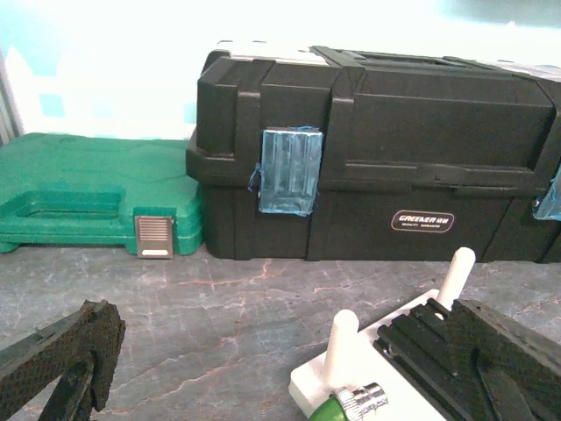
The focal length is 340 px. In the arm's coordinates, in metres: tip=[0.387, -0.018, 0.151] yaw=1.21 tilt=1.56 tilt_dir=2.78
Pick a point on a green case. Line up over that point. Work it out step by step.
Green case: pixel (88, 197)
Going straight down, the gripper lands: below the picture
Gap right in the picture: about -0.193 m
Gap up in the picture: about 0.231 m
Picture right, in the arm's axes = (cos(yaw), sin(yaw)) = (cos(1.21), sin(1.21)) = (0.353, 0.936)
Picture up, in the arm's axes = (-sin(yaw), cos(yaw)) = (-0.936, 0.353)
Move = gap right * picture right + gap up * picture up = -0.193 * (0.353, 0.936) + 0.231 * (-0.936, 0.353) = (-0.284, -0.099) m
Goal = tip + move = (0.387, -0.018) + (-0.284, -0.099) = (0.103, -0.117) m
Length of the move = sqrt((-0.284)^2 + (-0.099)^2) = 0.301 m
Lined up already (within 0.02 m)? 0.301 >= 0.02, so no
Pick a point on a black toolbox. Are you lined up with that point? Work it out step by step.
Black toolbox: pixel (377, 149)
Going straight down, the gripper lands: below the picture
Gap right in the picture: about 0.075 m
Gap up in the picture: about 0.213 m
Picture right, in the arm's axes = (cos(yaw), sin(yaw)) = (cos(1.21), sin(1.21)) = (0.353, 0.936)
Picture up, in the arm's axes = (-sin(yaw), cos(yaw)) = (-0.936, 0.353)
Move = gap right * picture right + gap up * picture up = 0.075 * (0.353, 0.936) + 0.213 * (-0.936, 0.353) = (-0.173, 0.145) m
Goal = tip + move = (0.387, -0.018) + (-0.173, 0.145) = (0.214, 0.127) m
Length of the move = sqrt((-0.173)^2 + 0.145^2) = 0.226 m
Lined up (within 0.02 m)? 0.226 >= 0.02, so no
